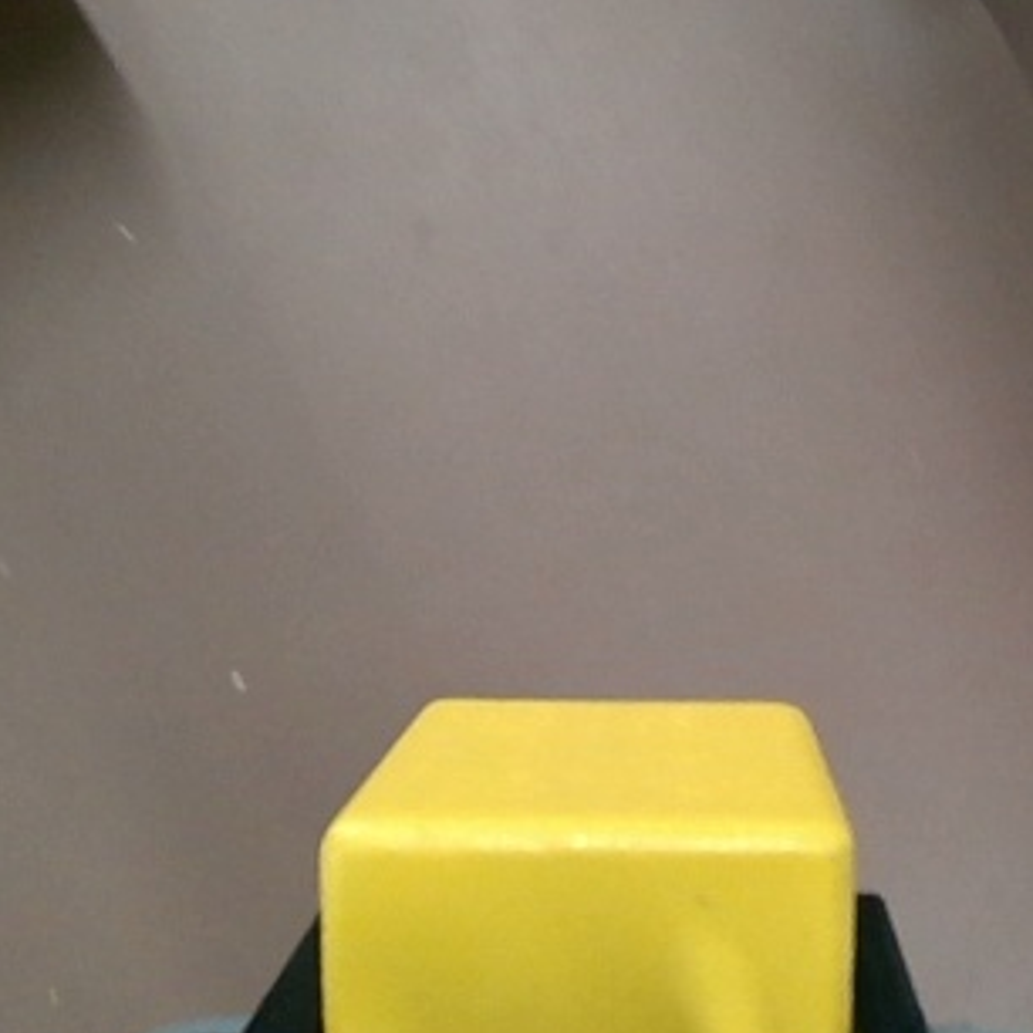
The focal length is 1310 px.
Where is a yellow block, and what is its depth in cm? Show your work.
Location: (585, 903)
Edges: (325, 997), (849, 997)
Size in the image = 849 - 325 = 524 px
True size ≈ 4.8 cm
Distance from the camera = focal length · true size / size in the image = 1310 · 4.8 / 524 = 12.0 cm
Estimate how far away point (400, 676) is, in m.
0.545
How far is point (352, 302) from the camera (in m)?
0.543
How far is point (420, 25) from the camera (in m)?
0.546
